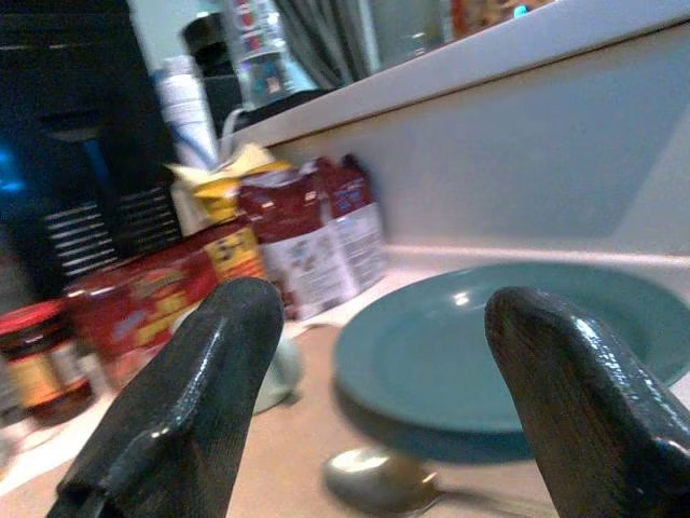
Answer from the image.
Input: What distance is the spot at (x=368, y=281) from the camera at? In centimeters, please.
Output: Estimated at 53.8 cm.
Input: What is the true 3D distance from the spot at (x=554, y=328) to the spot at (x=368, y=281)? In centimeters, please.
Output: I get 46.4 cm.
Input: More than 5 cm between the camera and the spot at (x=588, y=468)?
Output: yes
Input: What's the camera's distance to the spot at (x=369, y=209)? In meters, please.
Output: 0.534 m from the camera.
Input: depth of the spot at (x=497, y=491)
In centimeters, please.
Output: Looks like 21.7 cm.
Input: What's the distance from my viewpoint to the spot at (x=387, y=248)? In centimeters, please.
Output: Around 56.8 cm.
